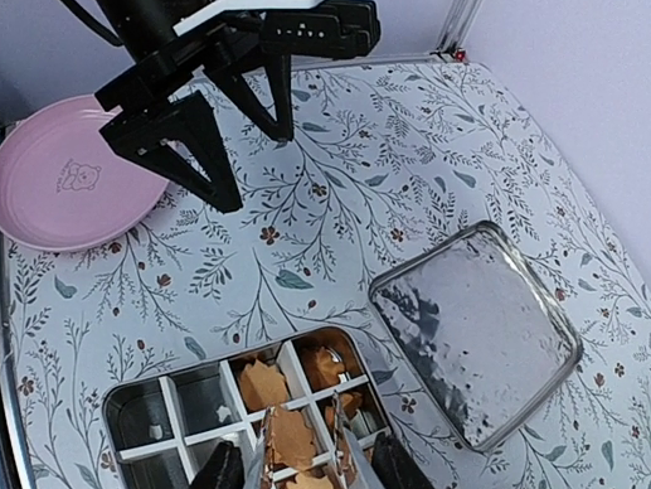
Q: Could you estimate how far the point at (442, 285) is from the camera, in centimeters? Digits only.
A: 39.9
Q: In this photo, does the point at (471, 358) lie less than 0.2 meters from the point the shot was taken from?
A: No.
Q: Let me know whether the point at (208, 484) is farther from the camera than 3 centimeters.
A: Yes.
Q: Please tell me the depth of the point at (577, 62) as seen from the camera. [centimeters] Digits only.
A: 49.5
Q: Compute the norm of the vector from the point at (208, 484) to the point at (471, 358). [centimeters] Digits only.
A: 33.6
